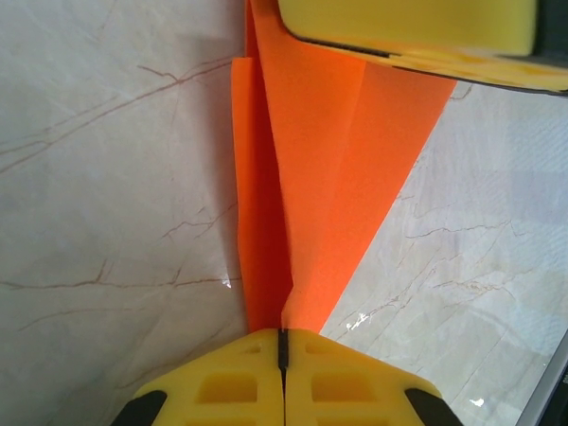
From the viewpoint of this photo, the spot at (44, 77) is 6 cm away.
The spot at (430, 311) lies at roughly 15 cm from the camera.
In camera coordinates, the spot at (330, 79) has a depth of 9 cm.
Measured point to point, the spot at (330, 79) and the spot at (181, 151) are 4 cm apart.
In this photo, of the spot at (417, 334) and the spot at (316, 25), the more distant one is the spot at (417, 334).
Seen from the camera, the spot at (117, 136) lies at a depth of 6 cm.
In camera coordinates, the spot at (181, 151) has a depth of 7 cm.
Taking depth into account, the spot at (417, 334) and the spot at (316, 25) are 13 cm apart.
